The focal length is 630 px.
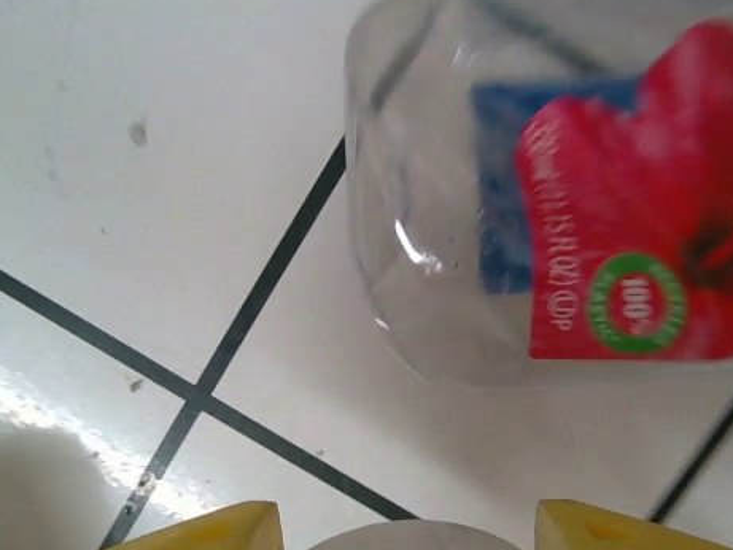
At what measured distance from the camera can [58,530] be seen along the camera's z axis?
0.458 ft

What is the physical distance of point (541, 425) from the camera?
0.13 metres

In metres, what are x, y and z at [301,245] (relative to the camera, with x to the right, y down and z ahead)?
(-0.013, -0.006, 0.130)

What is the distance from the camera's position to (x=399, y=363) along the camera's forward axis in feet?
0.43

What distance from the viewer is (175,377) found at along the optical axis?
0.441 feet

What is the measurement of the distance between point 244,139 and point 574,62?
2.64 inches

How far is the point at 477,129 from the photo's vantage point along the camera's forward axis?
125mm

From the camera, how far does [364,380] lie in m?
0.13

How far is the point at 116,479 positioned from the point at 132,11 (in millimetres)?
97

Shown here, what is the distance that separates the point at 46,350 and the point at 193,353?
1.23 inches

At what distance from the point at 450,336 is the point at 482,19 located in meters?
0.06

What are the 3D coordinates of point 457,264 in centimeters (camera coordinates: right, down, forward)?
(1.9, -0.2, 12.9)

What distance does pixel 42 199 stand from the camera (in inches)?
5.17

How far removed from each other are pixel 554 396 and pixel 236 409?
68mm

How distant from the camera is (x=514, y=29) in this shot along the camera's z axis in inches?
4.84

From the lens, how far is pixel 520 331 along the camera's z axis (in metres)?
0.13

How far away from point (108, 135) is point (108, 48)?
1.7 cm

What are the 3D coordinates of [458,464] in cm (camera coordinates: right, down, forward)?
(2.0, 4.1, 13.3)
